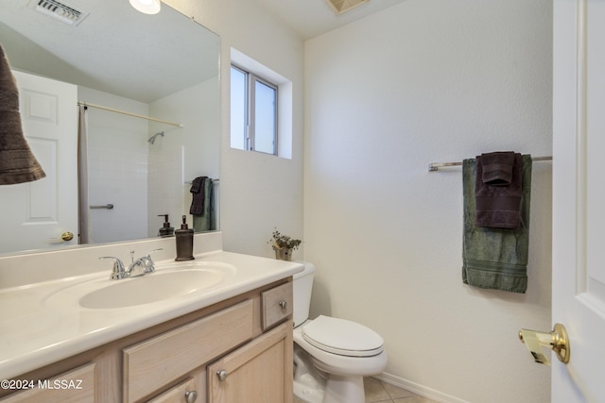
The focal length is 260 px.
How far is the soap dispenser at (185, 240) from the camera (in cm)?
111.7
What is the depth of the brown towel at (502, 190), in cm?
126.5
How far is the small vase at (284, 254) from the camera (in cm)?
160.4
